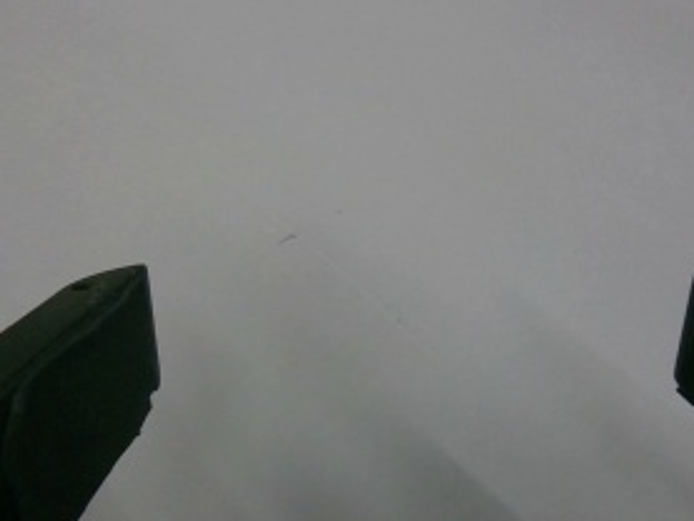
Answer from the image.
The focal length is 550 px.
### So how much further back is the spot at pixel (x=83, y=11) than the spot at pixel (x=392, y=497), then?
About 108 millimeters.

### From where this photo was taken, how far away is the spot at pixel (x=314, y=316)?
About 150 millimeters.

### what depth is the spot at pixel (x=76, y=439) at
About 68 millimeters.

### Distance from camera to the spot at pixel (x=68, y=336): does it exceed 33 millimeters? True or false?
True.

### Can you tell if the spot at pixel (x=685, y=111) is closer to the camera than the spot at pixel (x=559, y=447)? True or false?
False.

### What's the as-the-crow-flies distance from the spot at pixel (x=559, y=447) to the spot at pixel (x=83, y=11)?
About 244 millimeters.

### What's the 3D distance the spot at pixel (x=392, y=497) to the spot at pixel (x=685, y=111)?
About 205 millimeters.

